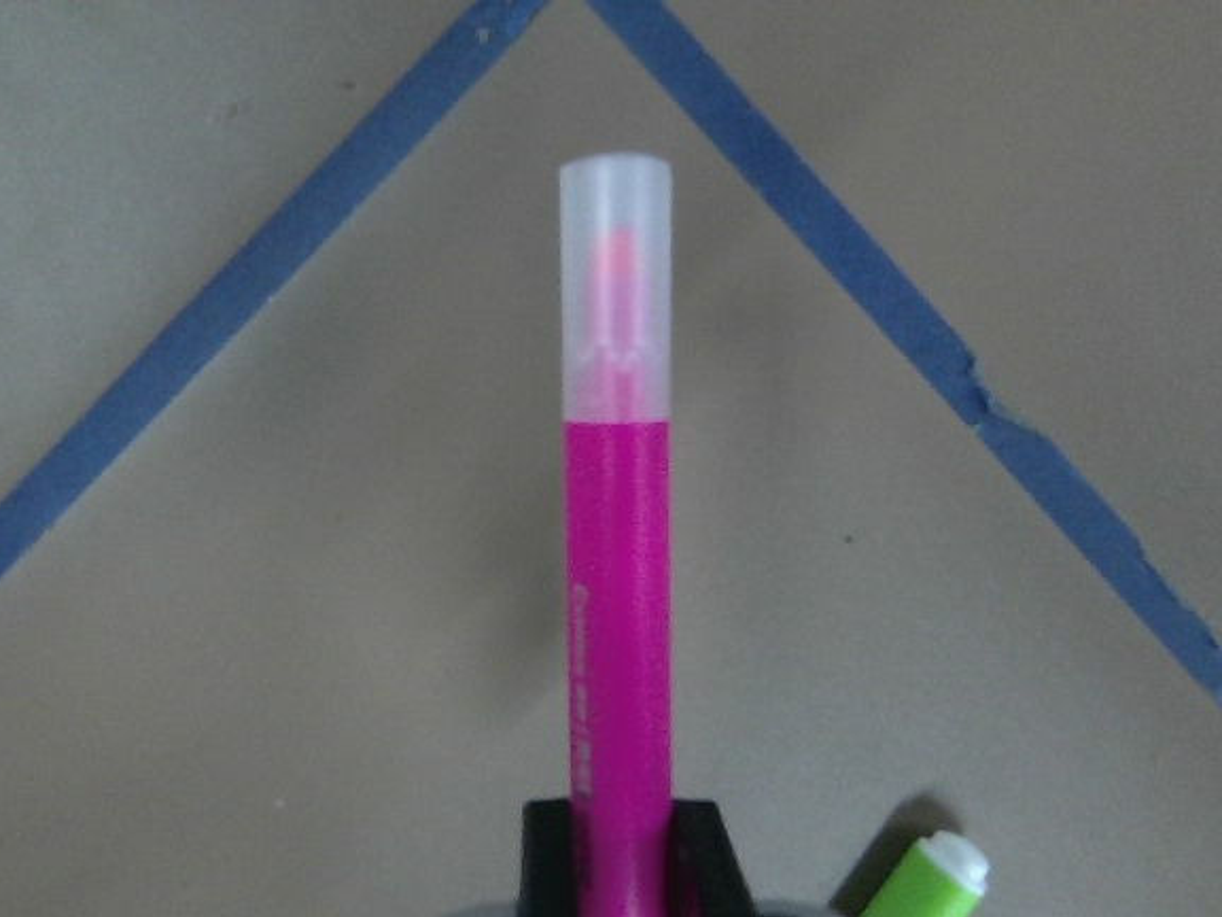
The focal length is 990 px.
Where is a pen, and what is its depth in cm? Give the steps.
Pixel: (616, 196)
Endpoints: (568, 586), (668, 585)
Span in the image = sqrt((668 - 568)^2 + (586 - 585)^2) = 100 px
Actual span ≈ 1.5 cm
Distance = focal length * actual span / span in the image = 990 * 1.5 / 100 = 14.8 cm
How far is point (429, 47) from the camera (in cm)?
17.7
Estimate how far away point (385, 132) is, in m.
0.18
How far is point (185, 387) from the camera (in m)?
0.19
